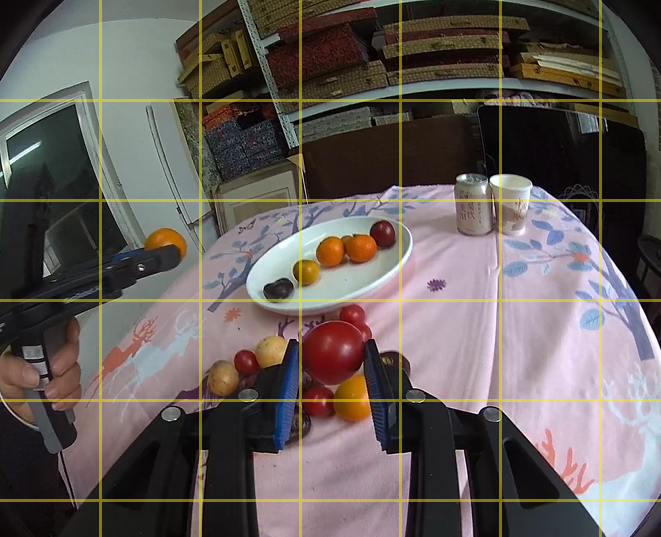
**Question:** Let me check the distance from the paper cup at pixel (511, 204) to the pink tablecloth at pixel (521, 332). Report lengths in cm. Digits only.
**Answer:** 20.8

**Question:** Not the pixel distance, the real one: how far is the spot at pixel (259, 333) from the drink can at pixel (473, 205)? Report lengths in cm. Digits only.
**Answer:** 36.3

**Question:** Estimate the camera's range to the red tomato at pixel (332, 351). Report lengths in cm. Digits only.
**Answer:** 10.7

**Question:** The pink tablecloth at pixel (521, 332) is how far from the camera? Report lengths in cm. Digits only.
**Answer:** 20.5

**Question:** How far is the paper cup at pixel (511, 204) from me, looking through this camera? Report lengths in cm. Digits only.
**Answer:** 31.2

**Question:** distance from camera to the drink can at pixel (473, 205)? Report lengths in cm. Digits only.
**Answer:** 34.8

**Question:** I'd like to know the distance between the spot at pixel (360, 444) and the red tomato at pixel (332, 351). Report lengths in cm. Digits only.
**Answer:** 13.0

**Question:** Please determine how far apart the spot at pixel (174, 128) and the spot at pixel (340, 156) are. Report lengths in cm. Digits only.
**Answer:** 102.9

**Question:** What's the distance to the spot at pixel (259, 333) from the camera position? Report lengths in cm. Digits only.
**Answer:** 32.9

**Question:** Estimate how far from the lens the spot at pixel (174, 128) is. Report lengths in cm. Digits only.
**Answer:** 119.1

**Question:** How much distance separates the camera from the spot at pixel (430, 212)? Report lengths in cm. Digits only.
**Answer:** 48.0

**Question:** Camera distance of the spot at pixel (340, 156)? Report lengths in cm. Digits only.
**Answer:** 117.0

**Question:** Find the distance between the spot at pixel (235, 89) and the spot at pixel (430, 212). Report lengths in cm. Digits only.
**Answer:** 158.1

